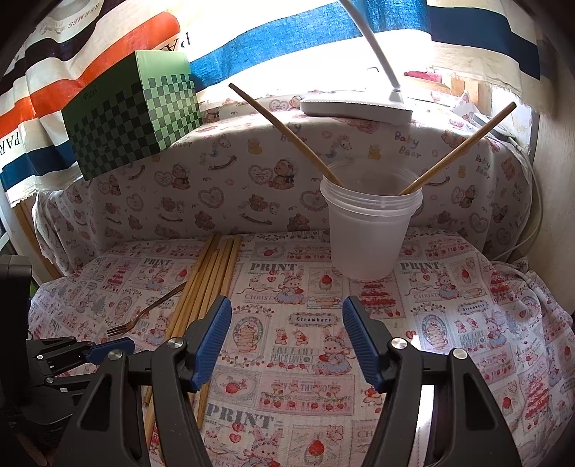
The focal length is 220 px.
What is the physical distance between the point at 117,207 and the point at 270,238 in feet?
0.871

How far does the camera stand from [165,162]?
0.235 meters

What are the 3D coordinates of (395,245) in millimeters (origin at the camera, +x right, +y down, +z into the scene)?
(103, 3, 193)

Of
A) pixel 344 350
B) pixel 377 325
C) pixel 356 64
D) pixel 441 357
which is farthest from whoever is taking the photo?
pixel 356 64

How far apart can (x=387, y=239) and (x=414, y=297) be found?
73mm

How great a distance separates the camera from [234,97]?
280 millimetres

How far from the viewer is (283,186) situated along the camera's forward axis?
0.254 metres

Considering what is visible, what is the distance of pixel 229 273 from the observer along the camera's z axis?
24.5 centimetres

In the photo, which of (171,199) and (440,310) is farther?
(171,199)

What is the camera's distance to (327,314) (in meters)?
0.197

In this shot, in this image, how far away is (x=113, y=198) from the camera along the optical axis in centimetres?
27.4

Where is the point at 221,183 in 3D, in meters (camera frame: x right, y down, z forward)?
(-0.081, -0.073, 0.257)

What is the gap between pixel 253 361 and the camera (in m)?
0.166

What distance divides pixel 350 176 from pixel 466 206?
0.190 meters

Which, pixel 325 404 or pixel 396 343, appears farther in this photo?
pixel 325 404

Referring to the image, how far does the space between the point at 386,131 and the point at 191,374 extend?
10.07 inches

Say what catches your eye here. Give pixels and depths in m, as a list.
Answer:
- white desk lamp [355,106]: 0.192 m
- translucent plastic cup [366,237]: 0.183 m
- green checkered box [133,115]: 0.172 m

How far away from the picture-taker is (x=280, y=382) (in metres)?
0.150
